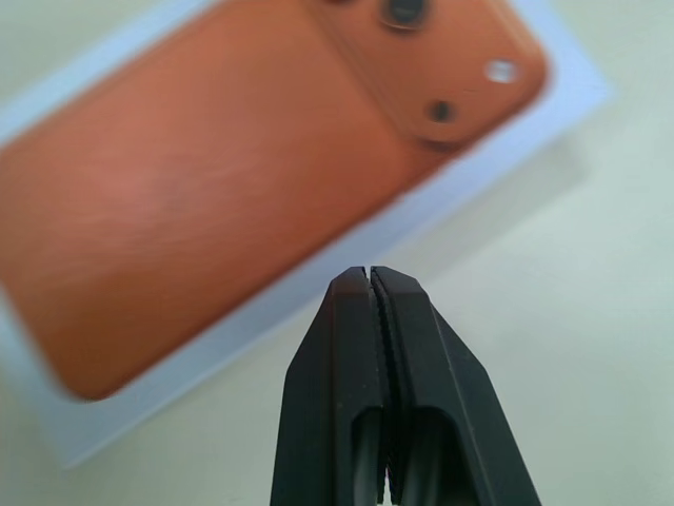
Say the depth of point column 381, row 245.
125 millimeters

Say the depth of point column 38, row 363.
127 millimeters

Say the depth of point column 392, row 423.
62 millimeters

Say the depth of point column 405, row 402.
59 millimeters

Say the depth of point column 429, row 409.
58 millimeters

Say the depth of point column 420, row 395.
59 millimeters

